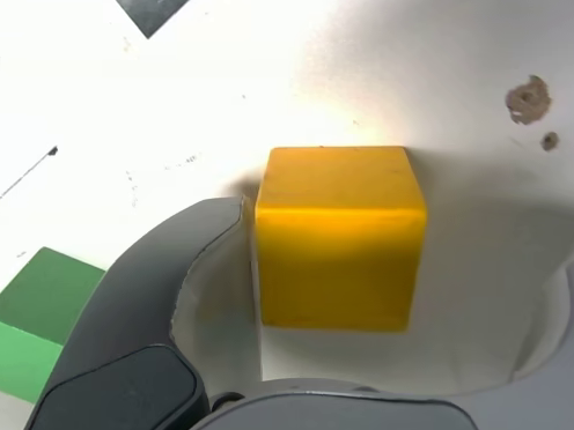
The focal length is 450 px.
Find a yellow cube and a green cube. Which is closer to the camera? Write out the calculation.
Yellow cube: at (340, 237), depth ≈ 10.7 cm
Green cube: at (29, 333), depth ≈ 14.7 cm
Compare the depths: 10.7 < 14.7
Answer: yellow cube
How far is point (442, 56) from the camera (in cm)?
12.0
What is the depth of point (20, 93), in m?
0.144
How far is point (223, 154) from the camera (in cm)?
14.5
